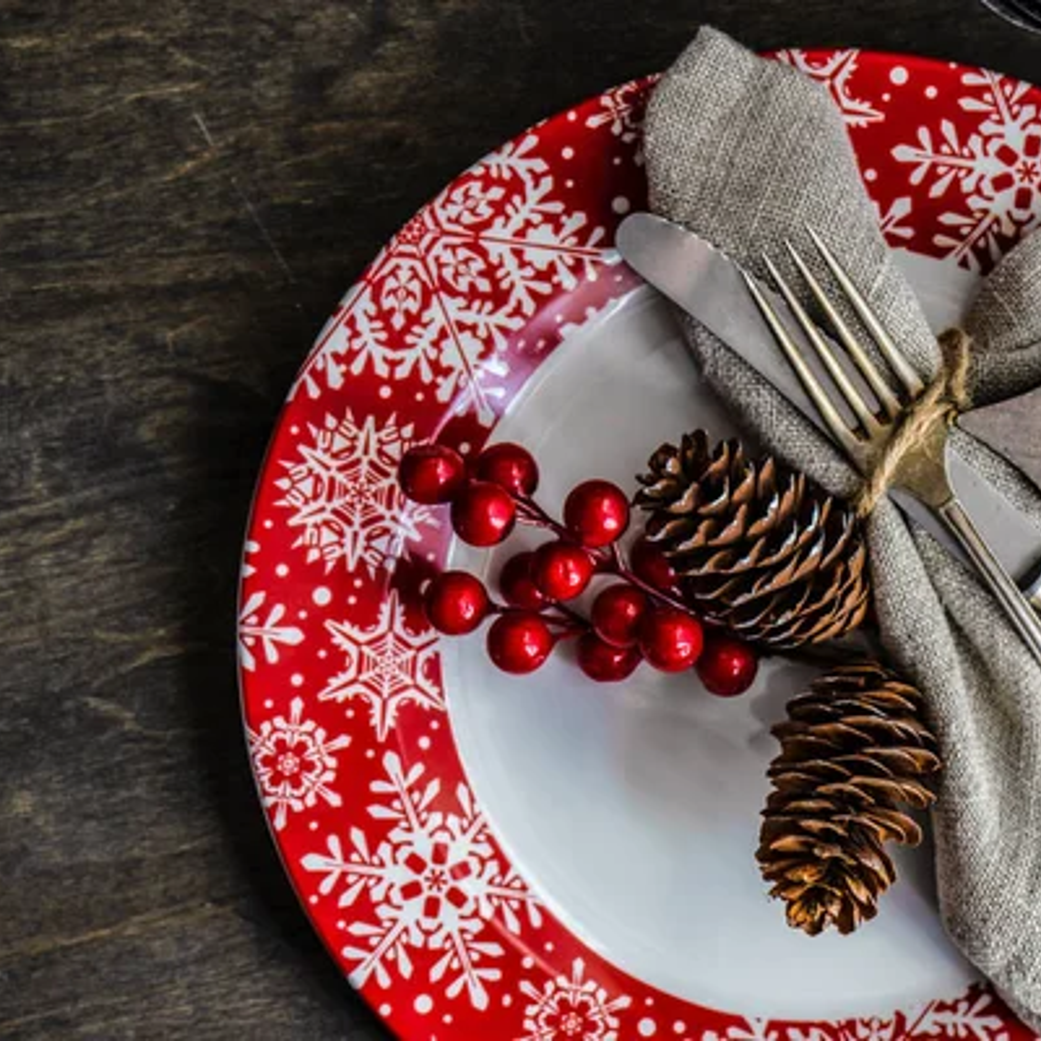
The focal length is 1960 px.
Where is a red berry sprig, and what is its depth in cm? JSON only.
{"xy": [566, 576], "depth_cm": 45.0}
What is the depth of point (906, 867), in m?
0.481
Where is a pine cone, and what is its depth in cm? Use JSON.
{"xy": [844, 795], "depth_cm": 44.2}
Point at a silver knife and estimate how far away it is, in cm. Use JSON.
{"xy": [1029, 563], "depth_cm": 46.5}
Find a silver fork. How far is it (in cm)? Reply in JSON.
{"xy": [922, 477], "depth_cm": 46.3}
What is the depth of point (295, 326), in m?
0.492
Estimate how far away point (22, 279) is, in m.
0.488
